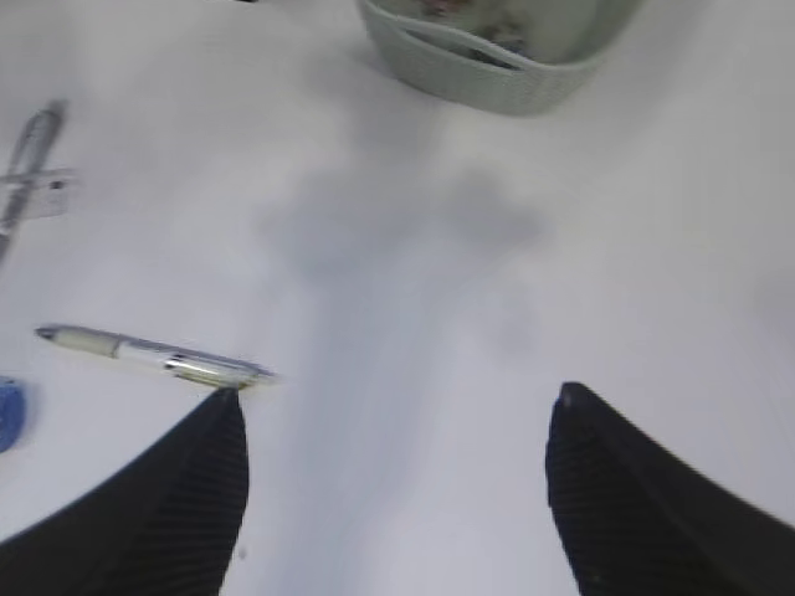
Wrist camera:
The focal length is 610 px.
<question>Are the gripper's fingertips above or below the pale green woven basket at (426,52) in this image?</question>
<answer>The gripper's fingertips appear below the pale green woven basket at (426,52) in the image.</answer>
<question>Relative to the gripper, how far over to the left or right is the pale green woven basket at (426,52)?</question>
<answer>About 2.2 cm right, I think.</answer>
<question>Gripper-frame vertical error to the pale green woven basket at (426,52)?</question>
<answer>In the gripper's own frame, the vertical correction needed to align with the pale green woven basket at (426,52) is 4.7 cm up.</answer>
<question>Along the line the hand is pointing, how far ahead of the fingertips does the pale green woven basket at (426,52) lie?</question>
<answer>The pale green woven basket at (426,52) is 23.7 cm ahead.</answer>
